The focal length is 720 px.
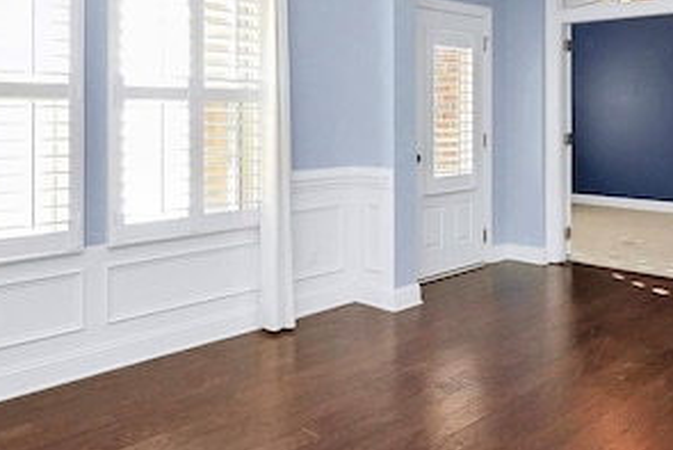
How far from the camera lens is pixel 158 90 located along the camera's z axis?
3.93 meters

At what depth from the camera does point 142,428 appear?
331 cm

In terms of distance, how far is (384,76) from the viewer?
4852 mm

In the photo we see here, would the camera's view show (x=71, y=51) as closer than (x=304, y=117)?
Yes

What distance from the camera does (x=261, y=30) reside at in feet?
14.0

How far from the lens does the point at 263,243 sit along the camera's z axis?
447cm

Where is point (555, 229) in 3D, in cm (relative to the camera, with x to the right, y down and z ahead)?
(190, 4, 604)

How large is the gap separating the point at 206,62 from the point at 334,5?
1.08 m

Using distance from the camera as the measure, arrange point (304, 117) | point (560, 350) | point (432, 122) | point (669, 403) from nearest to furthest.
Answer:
point (669, 403) < point (560, 350) < point (304, 117) < point (432, 122)

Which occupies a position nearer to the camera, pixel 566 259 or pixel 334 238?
pixel 334 238

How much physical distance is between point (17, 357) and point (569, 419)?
8.40 ft

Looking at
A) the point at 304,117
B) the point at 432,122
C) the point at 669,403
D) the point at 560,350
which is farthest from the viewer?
the point at 432,122

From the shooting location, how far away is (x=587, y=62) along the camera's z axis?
9426 millimetres

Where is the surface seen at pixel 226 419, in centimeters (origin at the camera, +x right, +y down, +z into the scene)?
(-45, 82, 335)

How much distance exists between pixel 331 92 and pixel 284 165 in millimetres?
709

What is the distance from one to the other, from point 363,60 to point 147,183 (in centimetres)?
171

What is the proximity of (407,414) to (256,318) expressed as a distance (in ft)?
5.15

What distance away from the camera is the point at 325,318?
4.79 metres

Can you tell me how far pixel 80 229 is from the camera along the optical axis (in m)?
3.79

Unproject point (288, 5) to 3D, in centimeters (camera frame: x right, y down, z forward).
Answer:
(-29, -138, 446)

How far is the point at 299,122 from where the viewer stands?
463 cm

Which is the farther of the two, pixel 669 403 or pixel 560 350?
pixel 560 350

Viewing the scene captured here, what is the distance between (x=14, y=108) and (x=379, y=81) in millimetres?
2283
